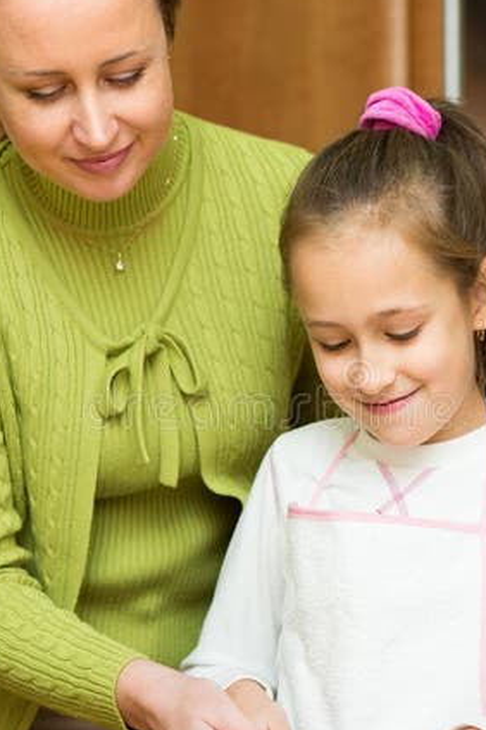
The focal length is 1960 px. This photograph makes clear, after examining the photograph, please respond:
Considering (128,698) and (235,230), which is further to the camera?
(235,230)

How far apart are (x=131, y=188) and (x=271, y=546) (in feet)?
1.02

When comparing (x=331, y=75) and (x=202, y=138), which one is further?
(x=331, y=75)

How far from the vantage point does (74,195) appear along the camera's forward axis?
1592 millimetres

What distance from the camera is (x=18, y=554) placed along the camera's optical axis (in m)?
1.52

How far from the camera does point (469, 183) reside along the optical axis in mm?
1481

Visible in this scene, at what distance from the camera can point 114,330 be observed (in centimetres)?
159

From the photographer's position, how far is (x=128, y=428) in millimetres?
1559

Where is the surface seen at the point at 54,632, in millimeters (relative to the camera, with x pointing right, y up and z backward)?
(-138, -196, -1437)

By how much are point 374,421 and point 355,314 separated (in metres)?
0.10

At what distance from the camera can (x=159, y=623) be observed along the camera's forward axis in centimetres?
161

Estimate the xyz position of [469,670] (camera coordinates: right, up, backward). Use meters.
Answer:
(0.16, -0.22, -1.39)

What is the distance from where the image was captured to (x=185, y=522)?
1619mm

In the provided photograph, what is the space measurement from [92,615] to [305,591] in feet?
0.70

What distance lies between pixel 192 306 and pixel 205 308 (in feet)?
0.04

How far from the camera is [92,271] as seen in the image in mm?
1600

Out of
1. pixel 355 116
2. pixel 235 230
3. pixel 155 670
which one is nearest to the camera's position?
pixel 155 670

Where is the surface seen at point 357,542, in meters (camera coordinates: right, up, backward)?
(0.09, -0.13, -1.47)

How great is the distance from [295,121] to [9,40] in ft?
4.32

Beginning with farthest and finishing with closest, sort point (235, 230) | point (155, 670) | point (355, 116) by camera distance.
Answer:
1. point (355, 116)
2. point (235, 230)
3. point (155, 670)

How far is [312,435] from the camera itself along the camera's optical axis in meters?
1.57

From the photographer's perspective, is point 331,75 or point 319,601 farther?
point 331,75

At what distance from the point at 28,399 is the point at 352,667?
0.34m
